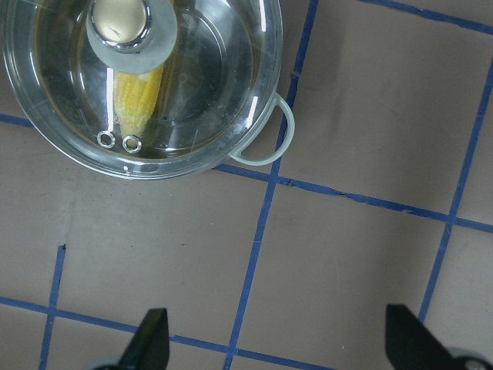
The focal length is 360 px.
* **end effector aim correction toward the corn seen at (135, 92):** Left: 12.5 cm, then up: 12.7 cm
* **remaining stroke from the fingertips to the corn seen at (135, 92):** 21.3 cm
